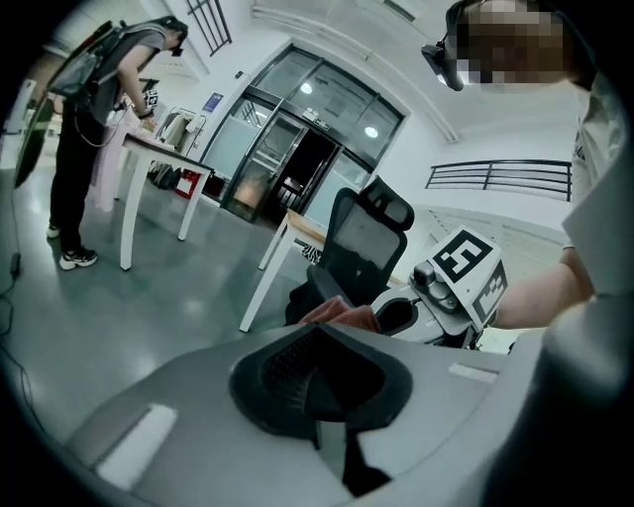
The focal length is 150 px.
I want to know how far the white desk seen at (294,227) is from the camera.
about 65.5 centimeters
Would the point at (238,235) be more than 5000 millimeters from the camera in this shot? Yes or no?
no
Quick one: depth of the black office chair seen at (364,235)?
about 68.2 centimeters
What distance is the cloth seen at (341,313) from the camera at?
about 14.8 centimeters
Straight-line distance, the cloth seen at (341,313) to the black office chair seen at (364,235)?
about 58.6 centimeters
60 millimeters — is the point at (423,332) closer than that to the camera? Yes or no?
no
